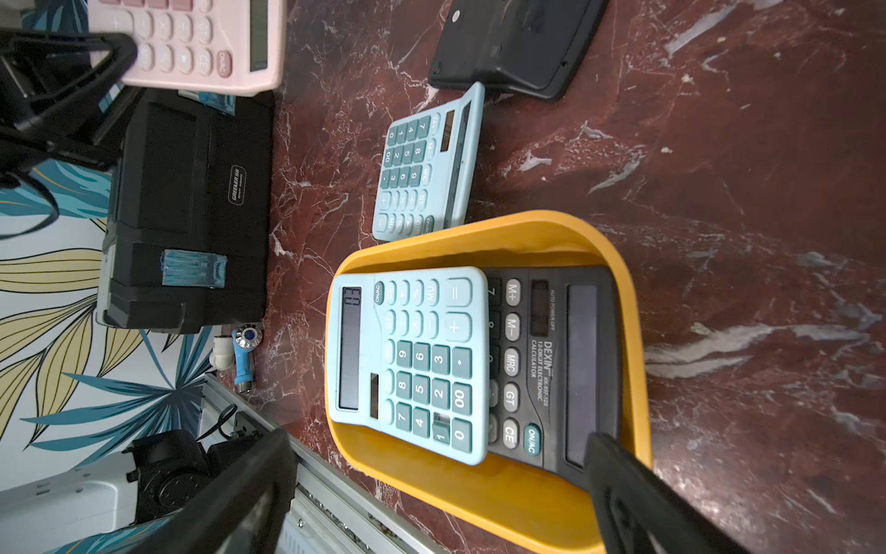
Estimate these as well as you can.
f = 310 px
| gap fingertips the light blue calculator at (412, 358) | 140 mm. |
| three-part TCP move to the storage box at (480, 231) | 26 mm to the right, 23 mm up, 121 mm forward. |
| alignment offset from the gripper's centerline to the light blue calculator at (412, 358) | 19 mm to the left, 70 mm down. |
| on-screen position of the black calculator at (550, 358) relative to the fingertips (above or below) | Above. |
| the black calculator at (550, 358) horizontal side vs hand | Right. |
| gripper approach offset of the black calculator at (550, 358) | 87 mm. |
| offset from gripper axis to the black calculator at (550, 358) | 69 mm to the right, 42 mm down. |
